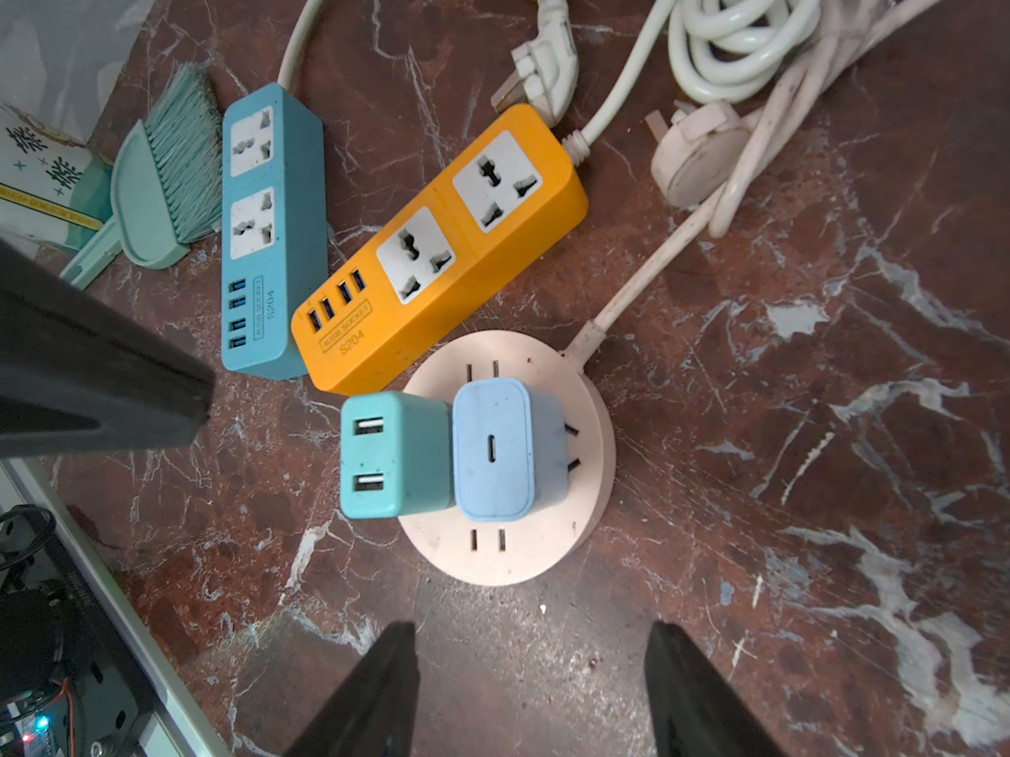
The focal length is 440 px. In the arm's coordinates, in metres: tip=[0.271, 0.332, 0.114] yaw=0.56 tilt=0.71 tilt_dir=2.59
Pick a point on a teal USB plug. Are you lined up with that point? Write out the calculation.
Teal USB plug: pixel (395, 427)
Where the gripper would land if it went straight down: (617, 554)
Error right in the image ≈ -0.060 m
Error up in the image ≈ 0.046 m
Image right, in the arm's axes = (cos(yaw), sin(yaw)) = (cos(0.56), sin(0.56)) = (0.847, 0.531)
Image up, in the arm's axes = (-sin(yaw), cos(yaw)) = (-0.531, 0.847)
Move = error right × image right + error up × image up = -0.060 × (0.847, 0.531) + 0.046 × (-0.531, 0.847) = (-0.075, 0.007) m
Target = tip + move = (0.271, 0.332) + (-0.075, 0.007) = (0.196, 0.339) m
Distance to move = √((-0.075)² + 0.007²) = 0.075 m
Lined up (within 0.02 m)? 0.075 ≥ 0.02, so no
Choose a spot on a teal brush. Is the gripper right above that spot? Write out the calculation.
Teal brush: pixel (165, 172)
Where the gripper would land if it went straight down: (617, 554)
Error right in the image ≈ -0.318 m
Error up in the image ≈ 0.229 m
Image right, in the arm's axes = (cos(yaw), sin(yaw)) = (cos(0.56), sin(0.56)) = (0.847, 0.531)
Image up, in the arm's axes = (-sin(yaw), cos(yaw)) = (-0.531, 0.847)
Move = error right × image right + error up × image up = -0.318 × (0.847, 0.531) + 0.229 × (-0.531, 0.847) = (-0.391, 0.025) m
Target = tip + move = (0.271, 0.332) + (-0.391, 0.025) = (-0.120, 0.357) m
Distance to move = √((-0.391)² + 0.025²) = 0.392 m
Lined up (within 0.02 m)? 0.392 ≥ 0.02, so no
